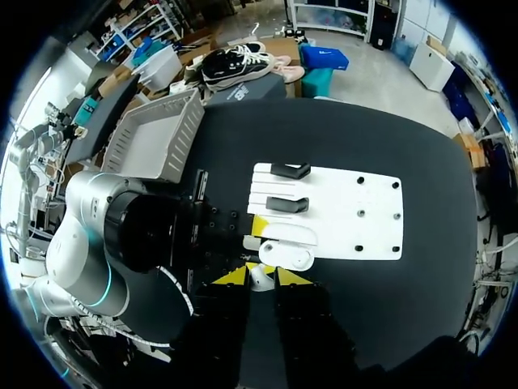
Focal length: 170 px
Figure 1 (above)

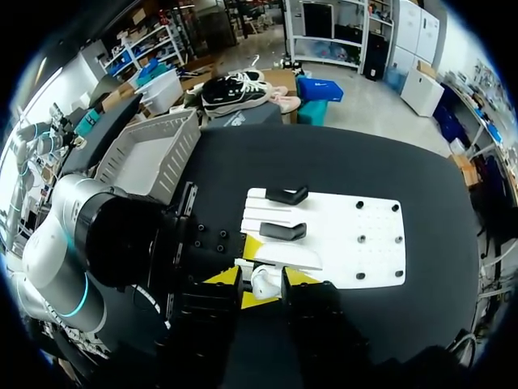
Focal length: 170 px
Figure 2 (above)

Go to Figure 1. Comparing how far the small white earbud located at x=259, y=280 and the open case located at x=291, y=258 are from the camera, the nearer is the small white earbud.
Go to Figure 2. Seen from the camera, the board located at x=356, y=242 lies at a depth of 24 cm.
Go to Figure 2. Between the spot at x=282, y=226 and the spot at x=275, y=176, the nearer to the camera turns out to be the spot at x=282, y=226.
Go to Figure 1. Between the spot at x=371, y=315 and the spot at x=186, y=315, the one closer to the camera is the spot at x=371, y=315.
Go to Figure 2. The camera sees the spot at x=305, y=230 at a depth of 22 cm.
